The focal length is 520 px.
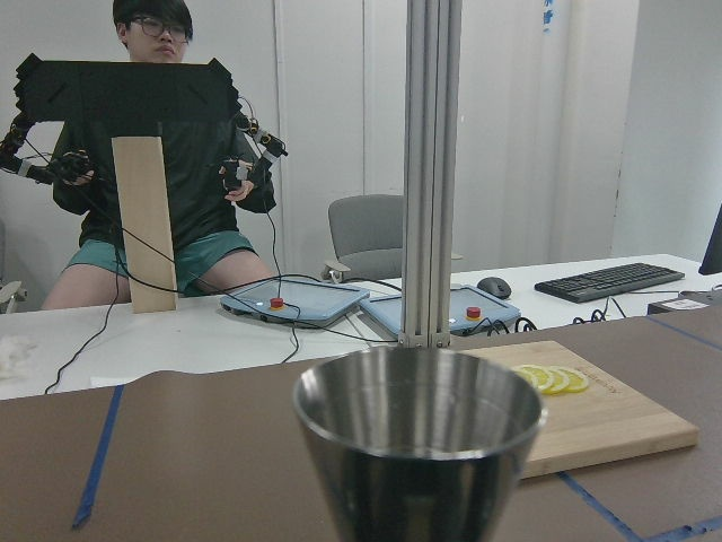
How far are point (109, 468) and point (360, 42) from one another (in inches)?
94.73

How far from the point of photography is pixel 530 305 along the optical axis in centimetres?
125.2

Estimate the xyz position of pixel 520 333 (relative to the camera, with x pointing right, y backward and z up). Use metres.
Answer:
(0.241, -0.797, -0.091)

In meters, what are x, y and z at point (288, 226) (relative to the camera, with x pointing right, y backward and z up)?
(-0.367, -2.624, 0.237)

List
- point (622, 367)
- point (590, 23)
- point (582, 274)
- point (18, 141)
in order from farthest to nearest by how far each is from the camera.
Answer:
point (590, 23) → point (582, 274) → point (18, 141) → point (622, 367)

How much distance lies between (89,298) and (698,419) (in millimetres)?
1311

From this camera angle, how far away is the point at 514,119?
9.408ft

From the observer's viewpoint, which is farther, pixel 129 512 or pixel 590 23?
pixel 590 23

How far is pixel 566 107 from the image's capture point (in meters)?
2.583

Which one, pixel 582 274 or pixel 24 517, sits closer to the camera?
pixel 24 517

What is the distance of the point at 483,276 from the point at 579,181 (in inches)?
52.79

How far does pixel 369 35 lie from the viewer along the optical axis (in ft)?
8.225

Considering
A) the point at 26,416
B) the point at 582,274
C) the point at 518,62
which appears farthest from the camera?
the point at 518,62

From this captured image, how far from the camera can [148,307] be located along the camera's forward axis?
1.219 metres

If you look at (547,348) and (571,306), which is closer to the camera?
(547,348)

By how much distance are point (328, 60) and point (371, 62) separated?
0.703 ft

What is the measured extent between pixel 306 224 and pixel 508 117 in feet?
4.118

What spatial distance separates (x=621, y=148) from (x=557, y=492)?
7.384ft

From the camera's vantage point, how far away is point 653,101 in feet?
7.586

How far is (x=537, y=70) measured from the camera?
2662 millimetres

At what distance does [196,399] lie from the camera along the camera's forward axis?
60.6cm

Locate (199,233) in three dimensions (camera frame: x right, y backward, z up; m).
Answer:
(-0.481, -1.554, 0.120)

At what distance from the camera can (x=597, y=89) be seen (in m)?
2.402
